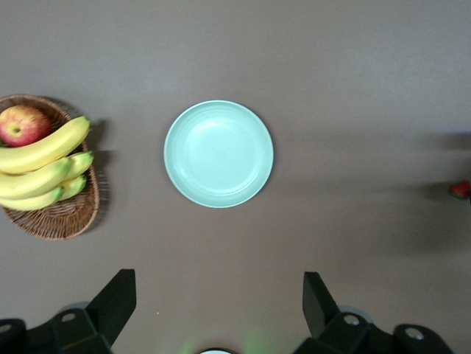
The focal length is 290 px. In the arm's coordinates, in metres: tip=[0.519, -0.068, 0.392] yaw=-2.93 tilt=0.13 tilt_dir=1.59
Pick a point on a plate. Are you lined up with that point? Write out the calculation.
Plate: pixel (218, 153)
Where the gripper would land: (237, 167)
Error right in the image ≈ -0.035 m
Error up in the image ≈ 0.028 m
Image right, in the arm's axes = (cos(yaw), sin(yaw)) = (cos(-2.93), sin(-2.93)) = (-0.978, -0.210)
Image up, in the arm's axes = (-sin(yaw), cos(yaw)) = (0.210, -0.978)
Move = error right * image right + error up * image up = -0.035 * (-0.978, -0.210) + 0.028 * (0.210, -0.978) = (0.040, -0.020) m
Goal = tip + move = (0.519, -0.068) + (0.040, -0.020) = (0.559, -0.088) m
Distance to move = sqrt(0.040^2 + (-0.020)^2) = 0.045 m
Lined up (within 0.02 m)? 0.045 >= 0.02, so no
